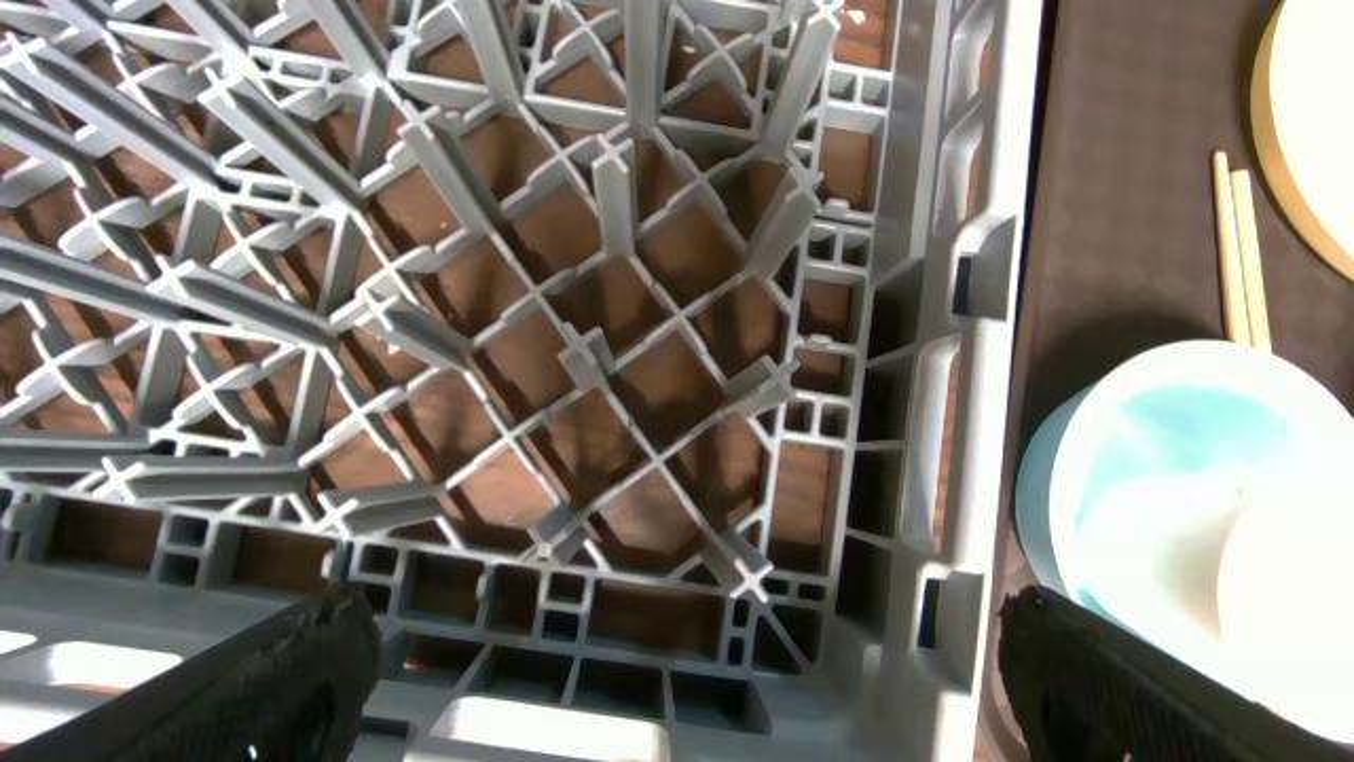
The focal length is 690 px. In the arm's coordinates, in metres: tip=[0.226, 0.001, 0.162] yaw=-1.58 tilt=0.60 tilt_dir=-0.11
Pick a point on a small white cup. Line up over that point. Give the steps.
Small white cup: at (1291, 593)
Where the gripper would land: (647, 532)
Error right in the image: about 0.169 m
Error up in the image: about -0.007 m
Image right, in the arm's axes = (cos(yaw), sin(yaw)) = (cos(-1.58), sin(-1.58)) = (-0.009, -1.000)
Image up, in the arm's axes = (-sin(yaw), cos(yaw)) = (1.000, -0.009)
Move = error right * image right + error up * image up = 0.169 * (-0.009, -1.000) + (-0.007) * (1.000, -0.009) = (-0.009, -0.169) m
Goal = tip + move = (0.226, 0.001) + (-0.009, -0.169) = (0.217, -0.168) m
Length of the move = sqrt((-0.009)^2 + (-0.169)^2) = 0.169 m
Lined up before the move (within 0.02 m)? 0.169 >= 0.02, so no
